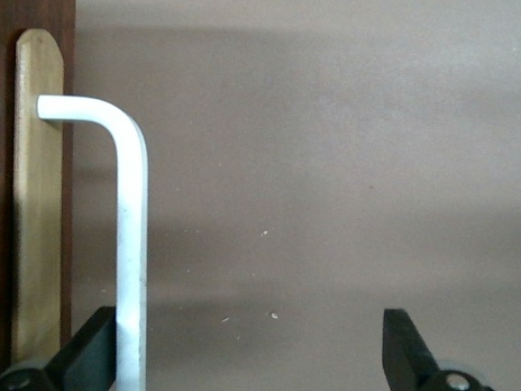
- Tell me the sideways distance I'd have to cover to line up with the white U-shaped handle near (52, 108).
- 6.3 centimeters left or so.
